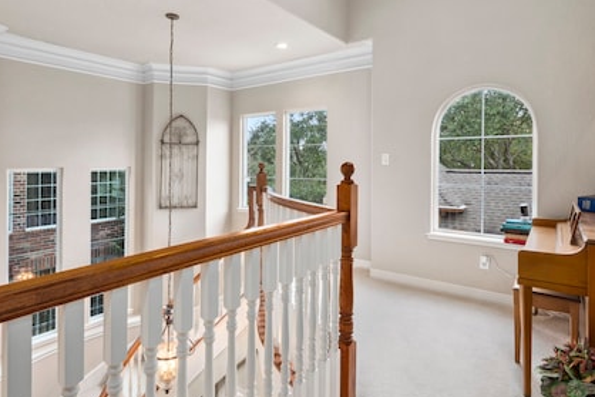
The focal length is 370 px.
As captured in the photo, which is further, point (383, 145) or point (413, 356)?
point (383, 145)

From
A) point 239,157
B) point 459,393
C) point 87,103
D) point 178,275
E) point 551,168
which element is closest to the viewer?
point 178,275

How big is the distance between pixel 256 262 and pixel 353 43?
142 inches

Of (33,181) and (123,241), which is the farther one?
(123,241)

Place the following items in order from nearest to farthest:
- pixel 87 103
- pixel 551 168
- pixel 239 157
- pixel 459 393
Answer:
pixel 459 393
pixel 551 168
pixel 87 103
pixel 239 157

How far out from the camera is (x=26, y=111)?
412 cm

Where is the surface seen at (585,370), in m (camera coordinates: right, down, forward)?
(1.16, 0.68, 1.62)

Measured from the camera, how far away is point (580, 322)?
2.30 metres

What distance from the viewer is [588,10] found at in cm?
286

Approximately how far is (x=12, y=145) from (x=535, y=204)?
539 centimetres

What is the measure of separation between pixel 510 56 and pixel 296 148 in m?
2.93

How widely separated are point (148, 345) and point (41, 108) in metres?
4.54

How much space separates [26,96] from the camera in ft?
13.5

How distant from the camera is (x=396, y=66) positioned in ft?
12.5

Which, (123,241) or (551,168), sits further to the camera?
(123,241)

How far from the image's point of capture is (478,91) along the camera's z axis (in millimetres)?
3440

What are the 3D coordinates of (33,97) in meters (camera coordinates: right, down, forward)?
(-3.17, -1.22, 4.17)

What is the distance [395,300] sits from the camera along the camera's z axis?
3.53 meters

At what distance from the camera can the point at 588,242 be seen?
179 centimetres

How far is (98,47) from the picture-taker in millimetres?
4240

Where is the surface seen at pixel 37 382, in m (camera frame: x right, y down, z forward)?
(-2.91, 2.03, 4.21)

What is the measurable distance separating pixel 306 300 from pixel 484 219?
2.57 meters

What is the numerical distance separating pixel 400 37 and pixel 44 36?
3.86m
